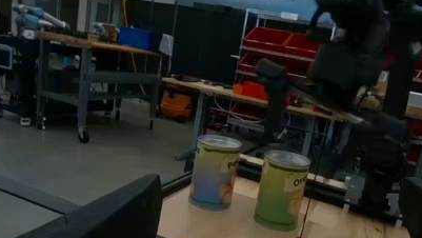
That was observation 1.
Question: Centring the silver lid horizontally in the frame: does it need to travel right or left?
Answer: Left.

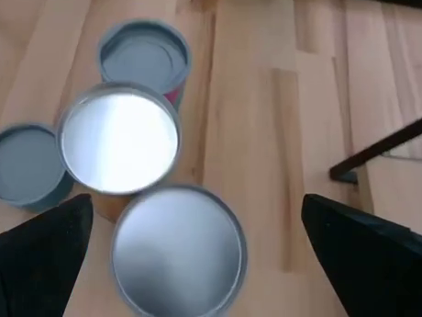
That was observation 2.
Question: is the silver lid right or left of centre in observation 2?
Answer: Left.

